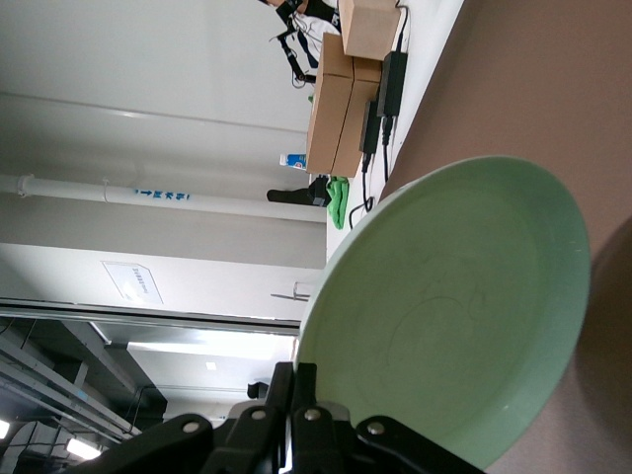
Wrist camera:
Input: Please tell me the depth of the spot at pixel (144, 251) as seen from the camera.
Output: 2.52 m
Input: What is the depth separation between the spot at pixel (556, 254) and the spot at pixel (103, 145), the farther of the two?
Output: 2.40 m
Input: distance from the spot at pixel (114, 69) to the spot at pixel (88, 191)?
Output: 0.86 m
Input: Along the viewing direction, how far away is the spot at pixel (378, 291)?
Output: 0.16 m
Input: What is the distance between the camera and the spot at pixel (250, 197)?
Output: 2.77 m
